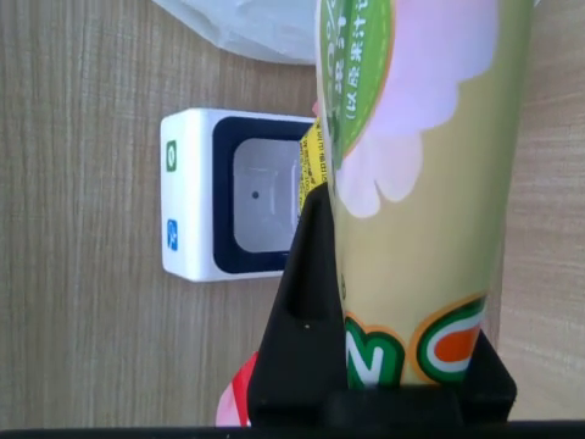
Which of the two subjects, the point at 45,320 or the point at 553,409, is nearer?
the point at 45,320

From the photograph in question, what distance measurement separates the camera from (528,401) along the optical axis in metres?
0.374

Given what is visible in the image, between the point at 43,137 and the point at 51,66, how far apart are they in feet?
0.128

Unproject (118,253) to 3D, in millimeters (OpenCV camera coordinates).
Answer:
(-107, 21, 253)

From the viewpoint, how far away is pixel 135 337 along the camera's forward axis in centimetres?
26.3

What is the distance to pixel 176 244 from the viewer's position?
242 millimetres

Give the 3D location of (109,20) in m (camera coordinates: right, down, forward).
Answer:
(-0.104, -0.114, 0.233)

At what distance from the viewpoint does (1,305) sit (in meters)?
0.230

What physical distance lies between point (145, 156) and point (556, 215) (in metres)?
0.349

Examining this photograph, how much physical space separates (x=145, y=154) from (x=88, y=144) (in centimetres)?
3.1

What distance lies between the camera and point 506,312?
395mm

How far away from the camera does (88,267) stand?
0.247 m

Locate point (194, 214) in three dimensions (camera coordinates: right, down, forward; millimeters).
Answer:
(-53, -3, 224)

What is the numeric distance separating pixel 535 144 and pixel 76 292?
0.400 m

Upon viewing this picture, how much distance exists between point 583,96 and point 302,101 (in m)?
0.250

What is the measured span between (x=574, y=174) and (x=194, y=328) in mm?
342

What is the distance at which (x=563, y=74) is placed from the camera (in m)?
0.346

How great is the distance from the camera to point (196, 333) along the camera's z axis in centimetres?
28.1

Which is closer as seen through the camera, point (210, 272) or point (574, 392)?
point (210, 272)

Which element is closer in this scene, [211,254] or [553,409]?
[211,254]

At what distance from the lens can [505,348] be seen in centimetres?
39.7
